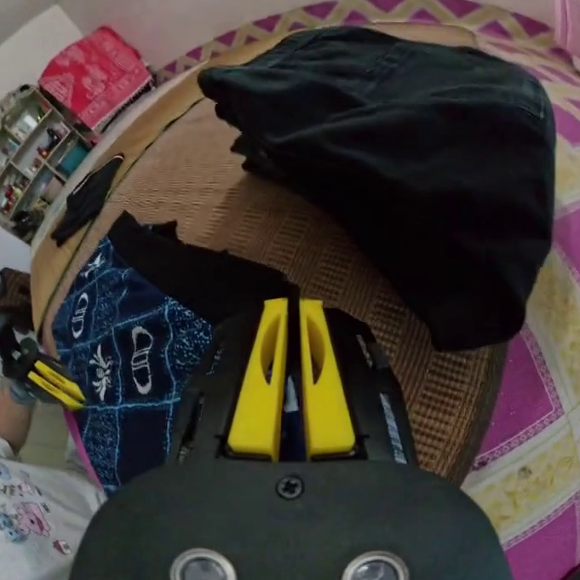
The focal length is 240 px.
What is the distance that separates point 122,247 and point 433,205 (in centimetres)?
45.3

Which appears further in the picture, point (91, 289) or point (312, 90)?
point (91, 289)

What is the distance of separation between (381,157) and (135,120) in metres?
1.67

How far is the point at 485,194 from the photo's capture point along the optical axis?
88 millimetres

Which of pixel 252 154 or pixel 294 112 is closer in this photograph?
pixel 294 112

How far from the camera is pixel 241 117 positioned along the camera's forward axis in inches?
7.22

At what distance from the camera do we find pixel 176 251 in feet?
0.99

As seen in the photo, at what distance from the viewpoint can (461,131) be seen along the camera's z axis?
0.324 ft

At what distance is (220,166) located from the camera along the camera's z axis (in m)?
0.37

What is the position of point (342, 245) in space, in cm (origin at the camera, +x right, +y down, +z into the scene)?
(5.1, -4.3, 22.8)

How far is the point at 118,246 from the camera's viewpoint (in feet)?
1.22

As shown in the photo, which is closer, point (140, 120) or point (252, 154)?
point (252, 154)

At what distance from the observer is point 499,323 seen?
95mm

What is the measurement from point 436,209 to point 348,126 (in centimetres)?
7.4

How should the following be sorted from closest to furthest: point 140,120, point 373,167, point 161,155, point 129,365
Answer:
point 373,167
point 129,365
point 161,155
point 140,120

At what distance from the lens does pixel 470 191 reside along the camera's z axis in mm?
93

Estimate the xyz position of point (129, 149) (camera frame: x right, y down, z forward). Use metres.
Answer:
(-0.612, -0.541, 0.718)

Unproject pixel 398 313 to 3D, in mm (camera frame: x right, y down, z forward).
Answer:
(88, 19, 184)

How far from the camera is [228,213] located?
0.31 metres

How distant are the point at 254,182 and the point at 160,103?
128.2 centimetres

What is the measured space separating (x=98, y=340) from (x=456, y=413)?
1.451ft

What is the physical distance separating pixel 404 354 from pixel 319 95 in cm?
20.9

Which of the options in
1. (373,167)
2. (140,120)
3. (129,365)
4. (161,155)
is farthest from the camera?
(140,120)
